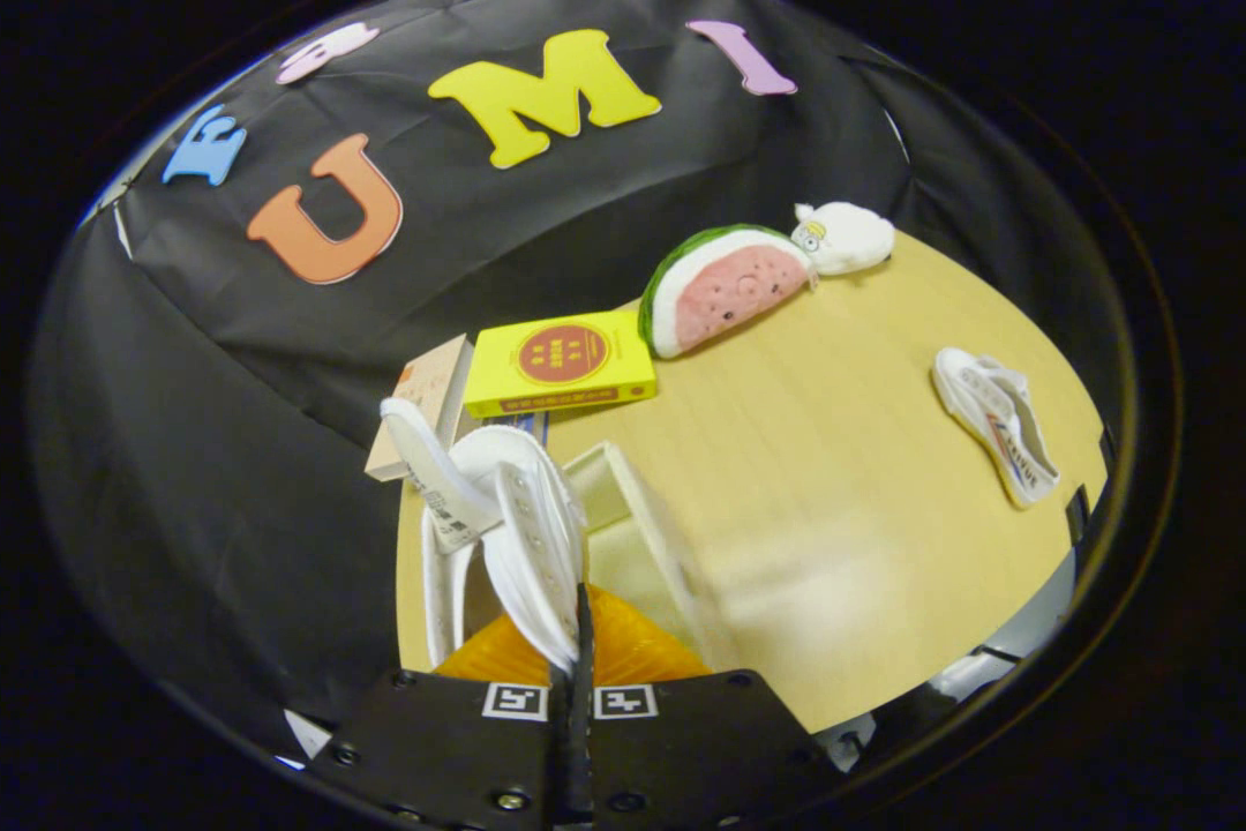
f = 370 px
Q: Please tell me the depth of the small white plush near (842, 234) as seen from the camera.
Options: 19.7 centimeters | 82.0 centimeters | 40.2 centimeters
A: 40.2 centimeters
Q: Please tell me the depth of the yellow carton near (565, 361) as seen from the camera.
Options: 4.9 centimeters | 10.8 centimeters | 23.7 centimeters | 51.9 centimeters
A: 51.9 centimeters
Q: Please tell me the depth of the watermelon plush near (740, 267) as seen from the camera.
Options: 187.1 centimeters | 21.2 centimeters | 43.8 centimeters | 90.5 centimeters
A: 43.8 centimeters
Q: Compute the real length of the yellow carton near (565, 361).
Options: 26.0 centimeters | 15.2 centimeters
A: 26.0 centimeters
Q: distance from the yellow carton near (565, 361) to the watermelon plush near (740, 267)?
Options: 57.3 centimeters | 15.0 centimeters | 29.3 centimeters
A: 29.3 centimeters
